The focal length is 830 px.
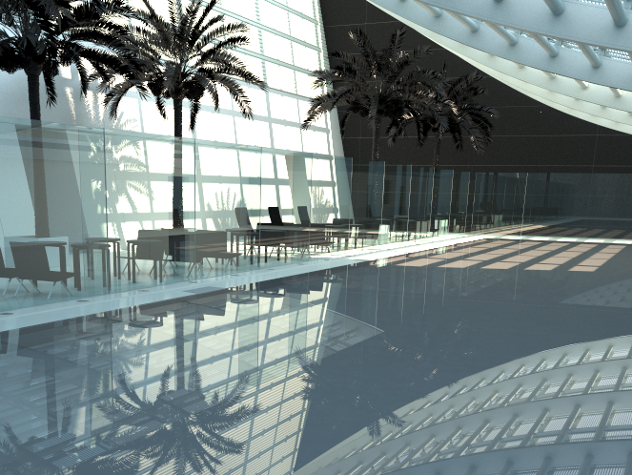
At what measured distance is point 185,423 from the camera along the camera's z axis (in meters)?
6.38

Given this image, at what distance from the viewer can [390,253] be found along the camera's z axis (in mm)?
26007

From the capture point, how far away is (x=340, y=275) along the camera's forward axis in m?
18.9

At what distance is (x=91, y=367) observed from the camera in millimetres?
8335

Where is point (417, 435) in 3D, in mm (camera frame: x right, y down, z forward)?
(790, 1486, 6258)

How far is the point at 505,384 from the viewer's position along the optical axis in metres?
8.15

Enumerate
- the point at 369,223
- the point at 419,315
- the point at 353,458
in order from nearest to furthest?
the point at 353,458, the point at 419,315, the point at 369,223

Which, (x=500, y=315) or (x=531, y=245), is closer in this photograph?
(x=500, y=315)

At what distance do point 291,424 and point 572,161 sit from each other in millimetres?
34077

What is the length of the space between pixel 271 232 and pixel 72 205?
7.14 m

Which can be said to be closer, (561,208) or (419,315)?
(419,315)

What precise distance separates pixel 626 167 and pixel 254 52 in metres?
16.2

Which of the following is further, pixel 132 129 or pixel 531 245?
pixel 531 245

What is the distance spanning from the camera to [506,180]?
38093 millimetres

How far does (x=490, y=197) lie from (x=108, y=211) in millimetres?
26725

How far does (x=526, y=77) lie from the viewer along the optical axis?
87.0 ft

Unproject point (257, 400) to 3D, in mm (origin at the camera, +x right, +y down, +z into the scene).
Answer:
(-504, 1401, 7203)

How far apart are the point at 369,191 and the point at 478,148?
11761 millimetres

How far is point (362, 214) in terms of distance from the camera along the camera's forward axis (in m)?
25.5

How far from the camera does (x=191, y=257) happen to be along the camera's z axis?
650 inches

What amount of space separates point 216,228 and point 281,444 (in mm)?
11779

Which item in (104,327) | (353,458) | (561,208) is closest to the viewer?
(353,458)

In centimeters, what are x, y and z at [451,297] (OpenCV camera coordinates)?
(243, 107, 1529)
